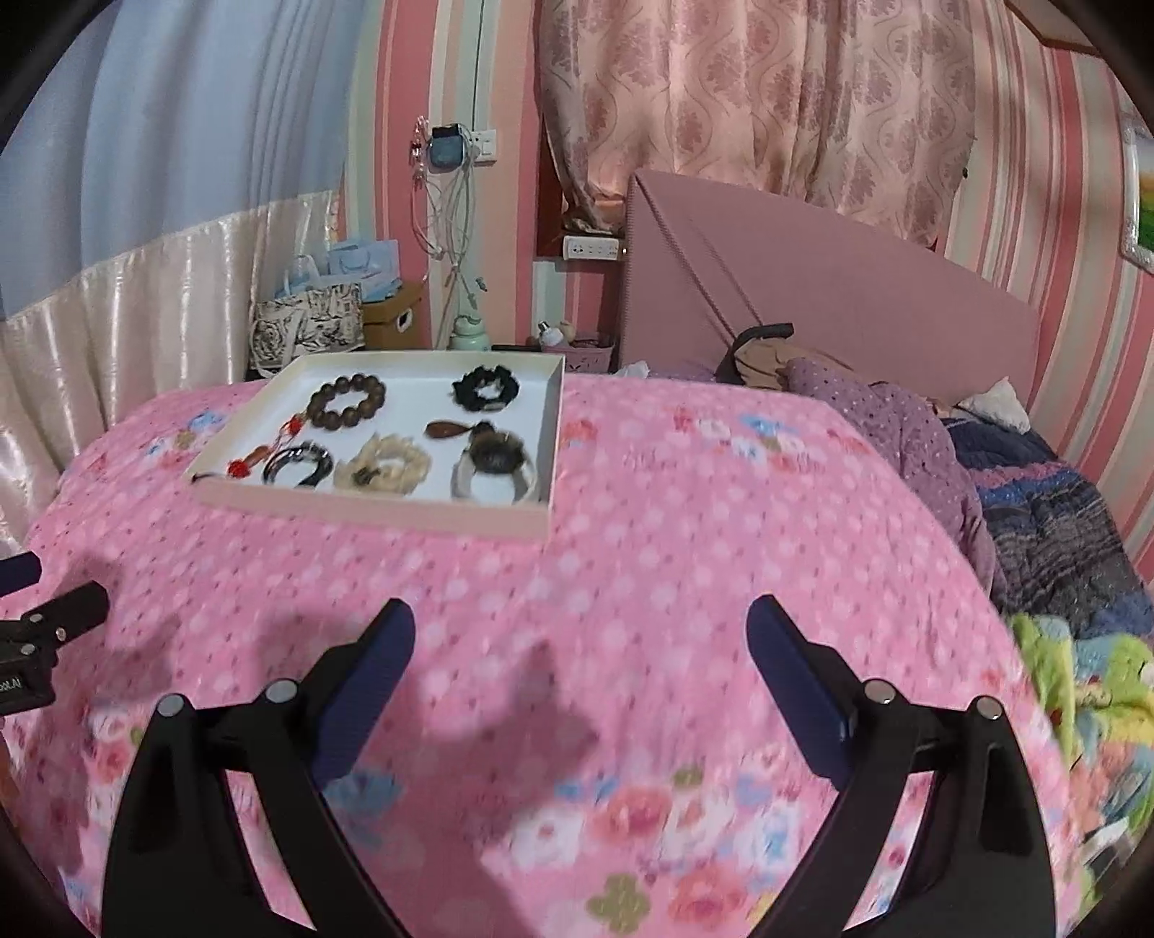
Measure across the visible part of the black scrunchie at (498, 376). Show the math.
Physical size ≈ 6.6 cm
Edges: (454, 391), (519, 386)
Size in pixels = √((519 − 454)² + (391 − 386)²) = 65 px
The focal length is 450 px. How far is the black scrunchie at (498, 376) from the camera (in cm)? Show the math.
Depth = focal length × physical size / size in pixels = 450 × 6.6 / 65 = 45.7 cm
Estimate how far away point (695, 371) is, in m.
1.128
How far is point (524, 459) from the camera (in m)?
0.339
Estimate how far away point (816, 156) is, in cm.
88.7
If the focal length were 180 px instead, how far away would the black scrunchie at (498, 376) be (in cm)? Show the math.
Depth = focal length × physical size / size in pixels = 180 × 6.6 / 65 = 18.3 cm
